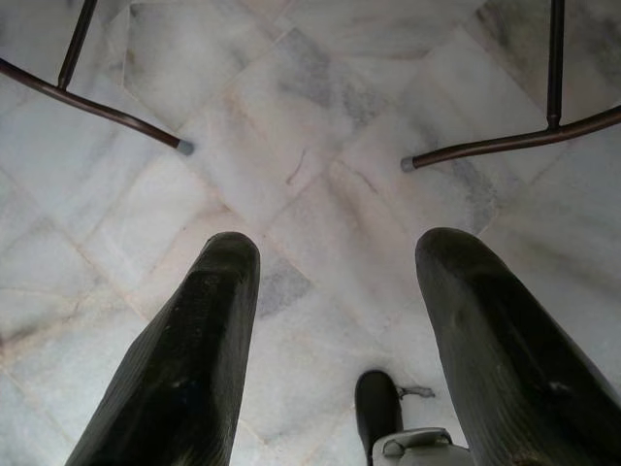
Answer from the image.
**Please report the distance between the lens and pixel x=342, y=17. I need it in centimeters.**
83.4 cm

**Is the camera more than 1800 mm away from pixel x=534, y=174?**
no

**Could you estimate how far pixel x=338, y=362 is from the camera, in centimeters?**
66.5 cm

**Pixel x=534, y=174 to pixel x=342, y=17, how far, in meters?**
0.502 m

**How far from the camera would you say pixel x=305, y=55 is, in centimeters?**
81.3 cm

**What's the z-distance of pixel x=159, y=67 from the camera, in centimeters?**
83.9 cm

